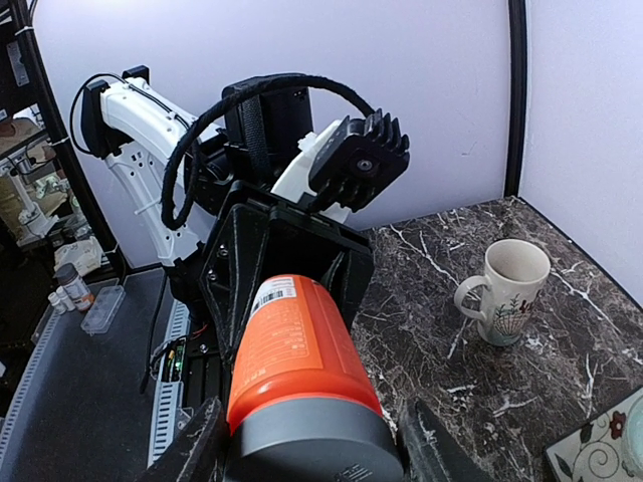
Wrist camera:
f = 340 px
Input: How far off are the gripper fingertips from the beige mug? Use cm. Roughly is fine.
Output: 38 centimetres
Input: Tell me how far the end effector's fingertips are from the dark grey cap. Use cm. Roughly is fine.
Output: 2 centimetres
